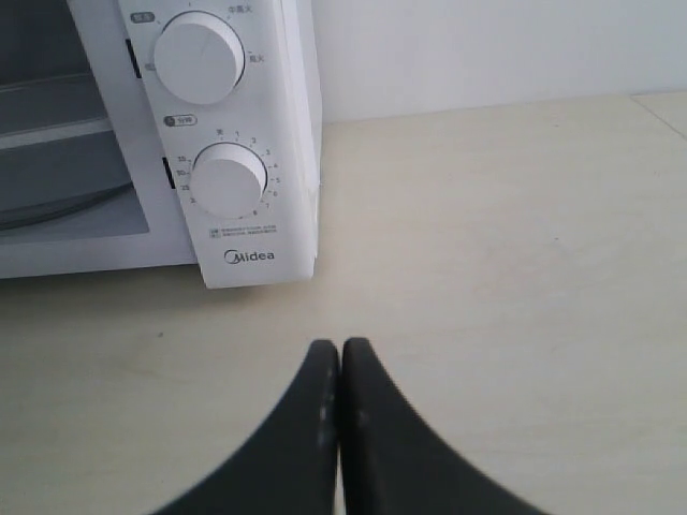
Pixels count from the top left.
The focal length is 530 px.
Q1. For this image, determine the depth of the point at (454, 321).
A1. The depth is 37.1 cm.

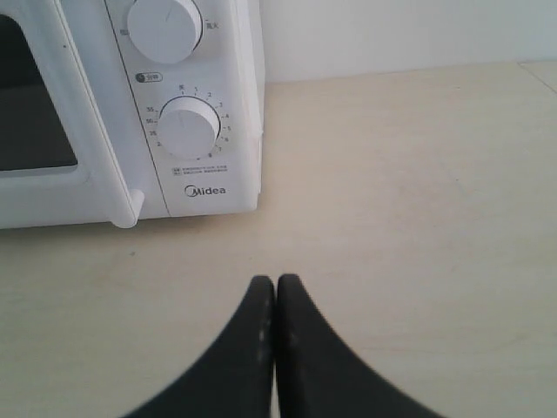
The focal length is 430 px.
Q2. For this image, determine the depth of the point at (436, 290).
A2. The depth is 32.5 cm.

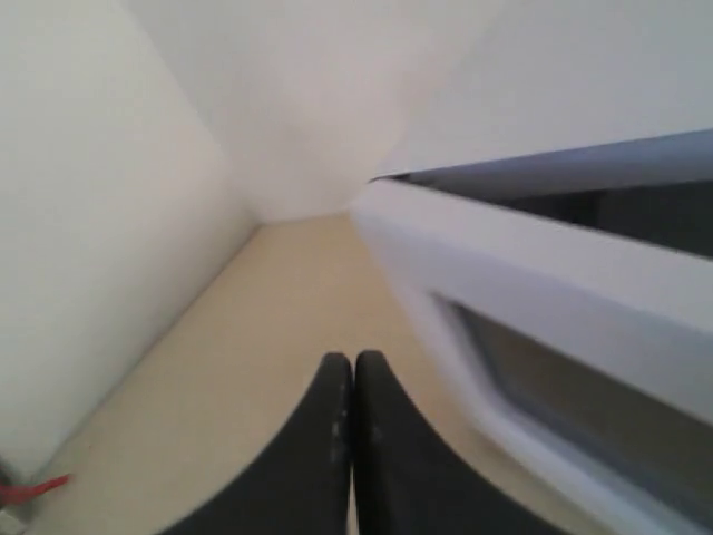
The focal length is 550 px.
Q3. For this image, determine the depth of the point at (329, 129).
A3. The depth is 81.5 cm.

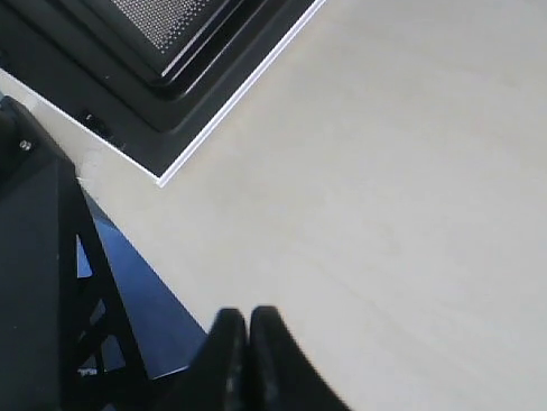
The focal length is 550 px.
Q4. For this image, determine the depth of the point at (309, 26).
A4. The depth is 44.3 cm.

